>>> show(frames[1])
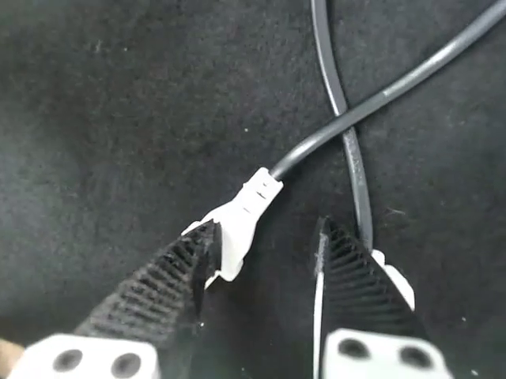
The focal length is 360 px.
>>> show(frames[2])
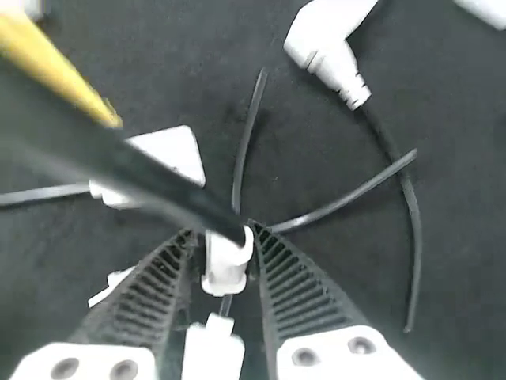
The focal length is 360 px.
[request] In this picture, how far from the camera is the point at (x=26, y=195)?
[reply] Roughly 193 millimeters
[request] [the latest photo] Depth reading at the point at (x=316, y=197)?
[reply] Roughly 197 millimeters
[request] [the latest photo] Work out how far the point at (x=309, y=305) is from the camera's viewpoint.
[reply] Roughly 91 millimeters
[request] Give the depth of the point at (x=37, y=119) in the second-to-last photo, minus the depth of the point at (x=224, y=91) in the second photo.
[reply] -77 millimeters
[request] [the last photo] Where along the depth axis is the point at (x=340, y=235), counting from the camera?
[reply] Roughly 192 millimeters
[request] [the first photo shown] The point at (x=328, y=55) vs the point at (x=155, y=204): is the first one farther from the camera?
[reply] No
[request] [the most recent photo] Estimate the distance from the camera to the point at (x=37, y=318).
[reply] Roughly 178 millimeters
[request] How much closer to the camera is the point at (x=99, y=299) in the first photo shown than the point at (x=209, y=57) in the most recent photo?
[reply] 69 millimeters
